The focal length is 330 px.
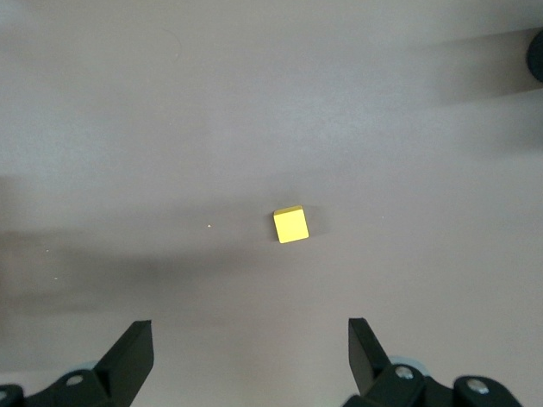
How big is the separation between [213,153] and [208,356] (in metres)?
0.390

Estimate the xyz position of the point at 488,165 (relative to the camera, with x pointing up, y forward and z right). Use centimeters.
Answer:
(6.6, 56.9, 37.4)

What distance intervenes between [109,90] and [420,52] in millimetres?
530

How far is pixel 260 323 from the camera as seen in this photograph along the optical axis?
2.073 ft

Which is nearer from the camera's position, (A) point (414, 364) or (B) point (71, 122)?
(B) point (71, 122)

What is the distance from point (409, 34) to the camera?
21.39 inches

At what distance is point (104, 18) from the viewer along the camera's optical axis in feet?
1.833

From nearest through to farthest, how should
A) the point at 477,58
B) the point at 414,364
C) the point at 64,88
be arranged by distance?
the point at 477,58
the point at 64,88
the point at 414,364

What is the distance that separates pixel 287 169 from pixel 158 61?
0.287 metres

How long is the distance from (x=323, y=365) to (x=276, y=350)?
96 millimetres

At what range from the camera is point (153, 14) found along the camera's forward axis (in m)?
0.555

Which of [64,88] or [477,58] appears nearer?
[477,58]

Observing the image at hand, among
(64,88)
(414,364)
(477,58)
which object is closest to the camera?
(477,58)

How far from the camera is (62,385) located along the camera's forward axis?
0.102m

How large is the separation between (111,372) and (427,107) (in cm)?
59.0

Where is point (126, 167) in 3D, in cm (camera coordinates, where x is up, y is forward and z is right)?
(6.4, 59.6, -26.0)

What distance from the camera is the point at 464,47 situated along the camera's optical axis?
543mm

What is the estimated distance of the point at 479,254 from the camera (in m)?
0.594

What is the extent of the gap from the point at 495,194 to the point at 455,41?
26.7 centimetres

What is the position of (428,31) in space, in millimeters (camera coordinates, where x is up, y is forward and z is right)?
(282, 541, 258)

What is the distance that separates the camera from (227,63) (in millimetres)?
562

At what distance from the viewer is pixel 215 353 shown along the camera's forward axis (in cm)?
64.5
